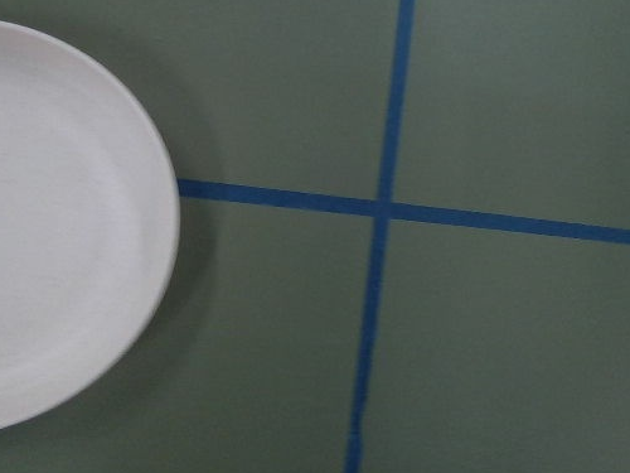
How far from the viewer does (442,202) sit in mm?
366

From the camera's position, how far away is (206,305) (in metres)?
0.333

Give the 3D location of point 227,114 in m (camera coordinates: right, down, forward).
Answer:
(-0.050, -0.070, 0.335)

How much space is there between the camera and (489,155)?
373 mm

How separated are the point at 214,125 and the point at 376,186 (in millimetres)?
102

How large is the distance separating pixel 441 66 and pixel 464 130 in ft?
0.141

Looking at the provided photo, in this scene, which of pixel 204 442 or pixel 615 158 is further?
pixel 615 158

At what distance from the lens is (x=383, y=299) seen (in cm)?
35.8

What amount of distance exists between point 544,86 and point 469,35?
2.45 inches

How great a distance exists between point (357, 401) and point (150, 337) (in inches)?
5.00

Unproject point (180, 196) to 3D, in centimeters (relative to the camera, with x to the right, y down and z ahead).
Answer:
(-7.5, -2.3, 33.0)

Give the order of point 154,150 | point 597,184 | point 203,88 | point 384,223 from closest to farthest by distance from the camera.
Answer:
point 154,150 → point 203,88 → point 384,223 → point 597,184

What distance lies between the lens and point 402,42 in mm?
358

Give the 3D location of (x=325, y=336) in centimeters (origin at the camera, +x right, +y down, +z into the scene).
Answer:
(0.6, 5.9, 35.0)

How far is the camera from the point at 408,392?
36.2cm

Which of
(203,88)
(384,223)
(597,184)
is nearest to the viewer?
(203,88)

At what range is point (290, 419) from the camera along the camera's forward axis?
0.345 meters

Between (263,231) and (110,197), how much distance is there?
0.086 metres

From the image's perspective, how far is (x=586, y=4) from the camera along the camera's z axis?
15.26 inches

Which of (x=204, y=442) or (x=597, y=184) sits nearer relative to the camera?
(x=204, y=442)

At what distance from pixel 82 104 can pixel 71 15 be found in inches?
2.06

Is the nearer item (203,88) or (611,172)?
(203,88)

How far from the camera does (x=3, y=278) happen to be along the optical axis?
30.5cm
